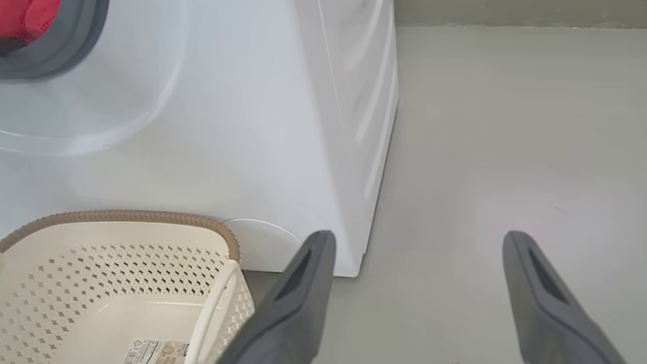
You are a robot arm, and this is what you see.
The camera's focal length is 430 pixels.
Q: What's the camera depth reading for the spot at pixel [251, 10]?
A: 28 centimeters.
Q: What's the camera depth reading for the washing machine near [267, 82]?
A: 32 centimeters.
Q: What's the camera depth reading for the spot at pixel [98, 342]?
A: 56 centimeters.
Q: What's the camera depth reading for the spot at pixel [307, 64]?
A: 31 centimeters.
